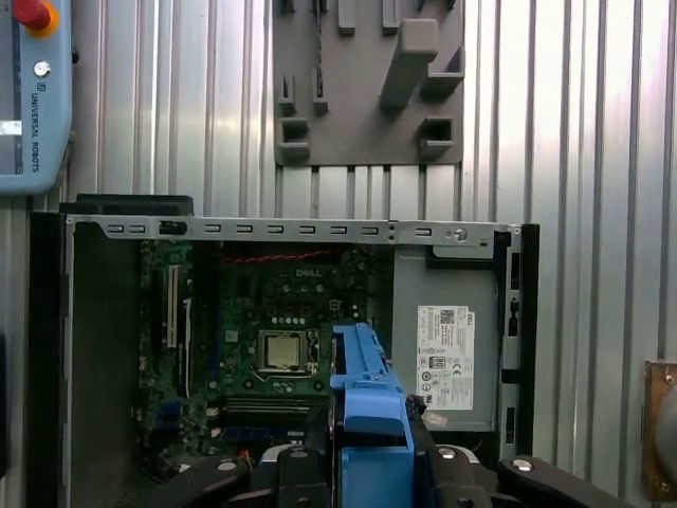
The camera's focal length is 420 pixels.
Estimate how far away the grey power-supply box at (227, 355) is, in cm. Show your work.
Actual size ≈ 35.7 cm
Endpoints: (30, 351), (533, 363)
Apparent size = sqrt((533 - 30)^2 + (363 - 351)^2) = 503 px
Distance = focal length * actual size / apparent size = 420 * 35.7 / 503 = 29.8 cm
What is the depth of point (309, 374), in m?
0.449
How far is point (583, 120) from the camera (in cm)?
46.6
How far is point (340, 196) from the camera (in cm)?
46.3
